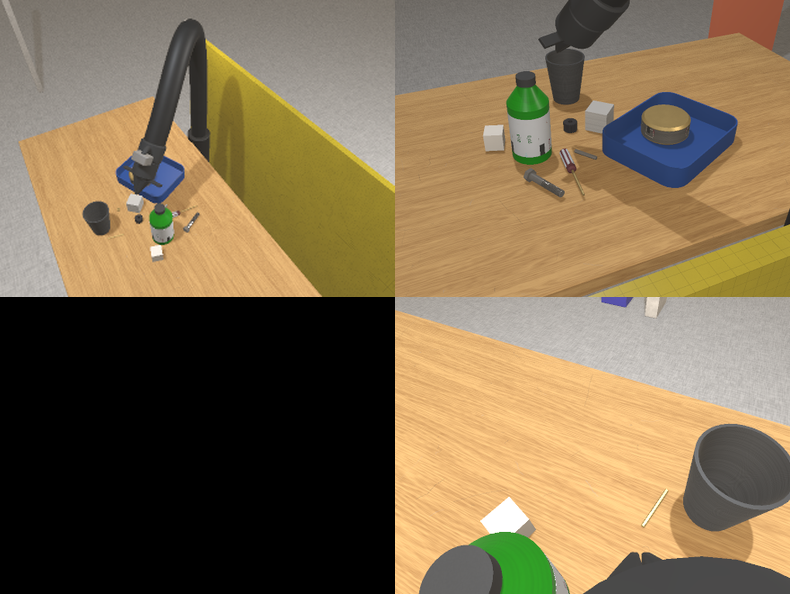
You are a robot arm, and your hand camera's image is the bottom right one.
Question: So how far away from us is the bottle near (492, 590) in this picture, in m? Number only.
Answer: 0.118

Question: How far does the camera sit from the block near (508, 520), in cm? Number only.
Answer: 24.8

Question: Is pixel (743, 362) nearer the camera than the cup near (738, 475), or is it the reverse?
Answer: cup near (738, 475)

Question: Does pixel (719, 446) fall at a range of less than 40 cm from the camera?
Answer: Yes

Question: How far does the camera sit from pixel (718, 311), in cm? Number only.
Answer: 159.4

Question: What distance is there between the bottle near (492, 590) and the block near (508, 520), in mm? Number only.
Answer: 134

